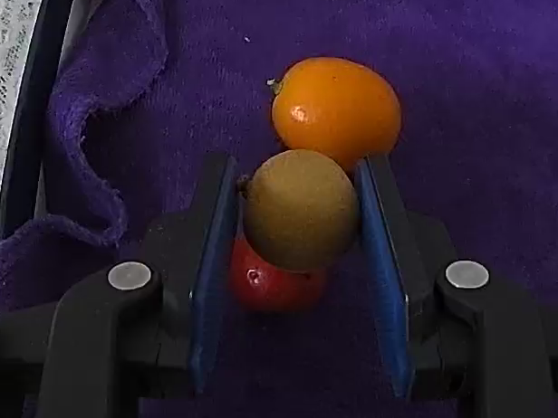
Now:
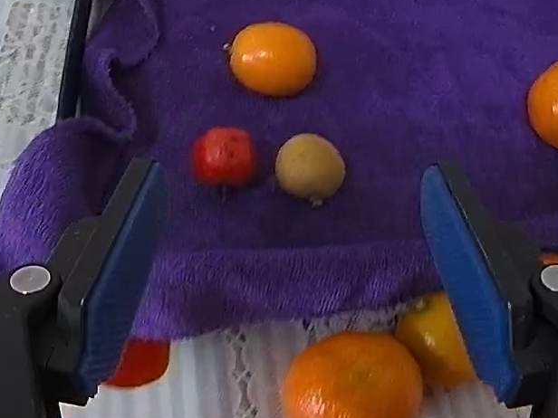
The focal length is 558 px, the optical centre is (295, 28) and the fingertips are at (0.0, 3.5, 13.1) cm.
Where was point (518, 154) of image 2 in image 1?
out of view
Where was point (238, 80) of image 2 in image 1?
[284, 138]
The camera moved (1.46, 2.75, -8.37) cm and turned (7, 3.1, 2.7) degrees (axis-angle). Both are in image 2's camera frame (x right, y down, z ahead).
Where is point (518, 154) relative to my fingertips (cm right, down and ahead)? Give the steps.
Match in image 1: out of view, so can't triangulate
Estimated depth ≈ 24.6 cm
Right of the camera ≈ 10.6 cm
Down from the camera ≈ 6.0 cm
Offset = (right, down, depth) − fingertips = (10.6, 6.0, 24.6) − (0.0, 3.5, 13.1) = (10.6, 2.5, 11.5) cm
Between the fingers? no
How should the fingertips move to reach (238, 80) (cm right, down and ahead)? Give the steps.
Match in image 1: (284, 138)
Lens distortion: small
Corrected for the turn = (284, 138) rotated by (-7, -3.1, -2.7) degrees = (260, 212)
Parallax in y = 212 − 80 = 132 px
Pixels from centre = 212 − 28 = 184 px
Depth = (focal length × move down − pixels from centre × move ahead) / parallax = (558 × 2.75 − 184 × (-8.37)) / 132 = (1534.5 − (-1540.08)) / 132 = 3074.58 / 132 = 23.3 cm
Right of the camera = (x − centre x) × depth / focal length = (238 − 295) × 23.3 / 558 = -2.4 cm
Down from the camera = (y − centre y) × depth / focal length = (80 − 28) × 23.3 / 558 = 2.2 cm
Offset = (right, down, depth) − fingertips = (-2.4, 2.2, 23.3) − (0.0, 3.5, 13.1) = (-2.4, -1.3, 10.2) cm
Between the fingers? no
